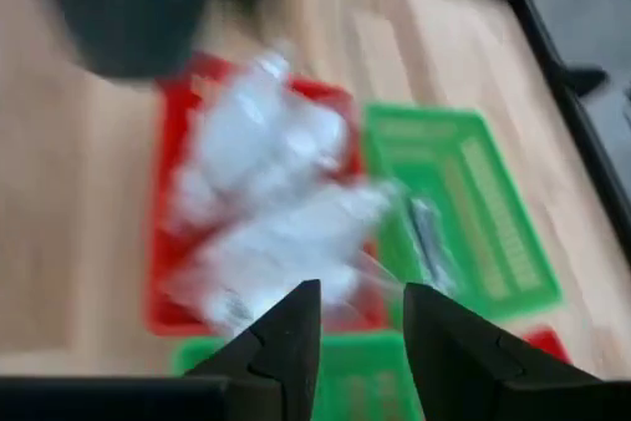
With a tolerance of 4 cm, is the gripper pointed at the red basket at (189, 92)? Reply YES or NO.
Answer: NO
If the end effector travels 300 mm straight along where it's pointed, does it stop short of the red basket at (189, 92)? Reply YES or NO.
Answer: NO
